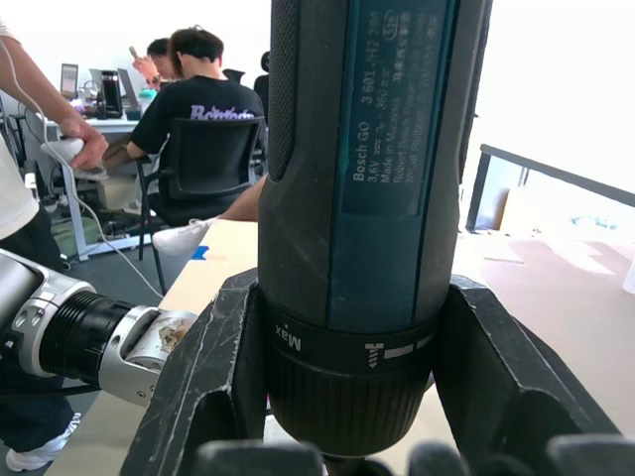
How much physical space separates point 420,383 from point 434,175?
0.143ft

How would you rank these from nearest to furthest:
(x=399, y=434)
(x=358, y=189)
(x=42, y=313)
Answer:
(x=358, y=189), (x=399, y=434), (x=42, y=313)

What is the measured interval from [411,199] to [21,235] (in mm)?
828

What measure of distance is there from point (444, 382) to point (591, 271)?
2.049ft

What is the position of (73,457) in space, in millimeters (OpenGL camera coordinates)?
(-159, -145, -251)

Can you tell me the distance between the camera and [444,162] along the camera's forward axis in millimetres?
62

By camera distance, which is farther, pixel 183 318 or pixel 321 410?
pixel 183 318

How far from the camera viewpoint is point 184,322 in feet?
0.828

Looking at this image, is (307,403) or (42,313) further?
(42,313)

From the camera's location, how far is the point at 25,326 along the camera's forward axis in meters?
0.238

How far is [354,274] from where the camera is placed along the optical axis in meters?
0.064

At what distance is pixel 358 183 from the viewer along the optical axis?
0.061m

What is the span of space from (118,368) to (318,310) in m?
0.211

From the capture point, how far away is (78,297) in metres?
0.257

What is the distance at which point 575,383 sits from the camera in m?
0.058

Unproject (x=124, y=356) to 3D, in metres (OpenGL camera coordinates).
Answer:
(-0.117, -0.073, -0.233)

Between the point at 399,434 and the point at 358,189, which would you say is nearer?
the point at 358,189

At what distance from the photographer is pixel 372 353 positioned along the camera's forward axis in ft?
0.227

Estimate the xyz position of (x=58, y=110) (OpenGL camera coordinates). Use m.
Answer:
(-0.488, 0.233, -0.721)

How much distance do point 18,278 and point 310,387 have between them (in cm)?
25.7

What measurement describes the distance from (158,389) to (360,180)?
0.145 feet

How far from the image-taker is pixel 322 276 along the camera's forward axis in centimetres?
6.5

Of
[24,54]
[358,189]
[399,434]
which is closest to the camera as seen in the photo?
[358,189]
